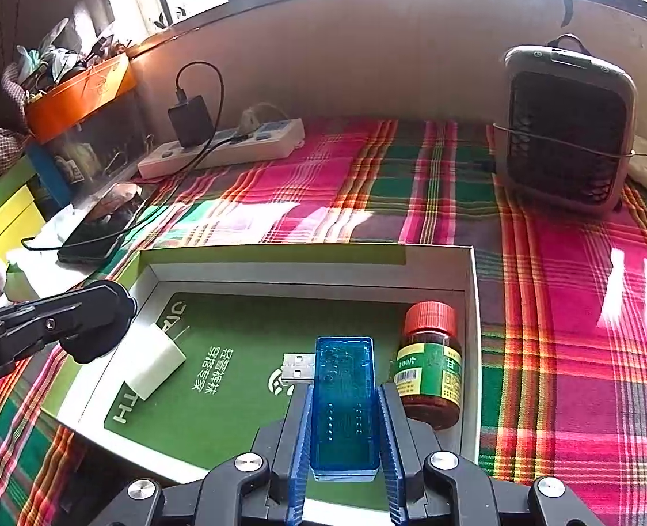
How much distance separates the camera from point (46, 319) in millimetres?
118

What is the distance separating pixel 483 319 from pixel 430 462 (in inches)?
5.59

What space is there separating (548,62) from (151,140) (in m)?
0.697

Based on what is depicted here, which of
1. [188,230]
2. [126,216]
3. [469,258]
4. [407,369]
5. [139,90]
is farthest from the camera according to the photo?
[139,90]

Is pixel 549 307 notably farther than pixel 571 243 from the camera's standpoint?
No

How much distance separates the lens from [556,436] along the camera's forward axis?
0.424 ft

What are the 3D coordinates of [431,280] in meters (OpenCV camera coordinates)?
(0.063, 0.009, 0.200)

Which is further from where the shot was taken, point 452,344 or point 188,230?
point 188,230

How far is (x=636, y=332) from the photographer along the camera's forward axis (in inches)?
6.11

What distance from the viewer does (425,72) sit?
1.321ft

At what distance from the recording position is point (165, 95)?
1.871ft

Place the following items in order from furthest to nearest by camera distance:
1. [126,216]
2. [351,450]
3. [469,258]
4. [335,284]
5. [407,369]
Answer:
[126,216] → [335,284] → [469,258] → [407,369] → [351,450]

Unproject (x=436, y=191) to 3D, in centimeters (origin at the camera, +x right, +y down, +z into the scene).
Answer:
(10.0, -6.6, 30.2)

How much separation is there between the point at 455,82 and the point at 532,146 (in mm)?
210

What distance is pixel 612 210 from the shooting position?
0.246m

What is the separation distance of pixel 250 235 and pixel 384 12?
337 mm

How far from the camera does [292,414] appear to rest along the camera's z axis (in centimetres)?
9.3

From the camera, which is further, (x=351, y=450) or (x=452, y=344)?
(x=452, y=344)

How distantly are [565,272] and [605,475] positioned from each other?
141 mm

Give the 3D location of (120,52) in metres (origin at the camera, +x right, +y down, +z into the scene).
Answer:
(-0.378, -0.405, 0.497)

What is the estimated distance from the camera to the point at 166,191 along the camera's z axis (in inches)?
16.93

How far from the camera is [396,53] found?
15.72 inches

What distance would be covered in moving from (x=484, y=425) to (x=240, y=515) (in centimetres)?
13.3
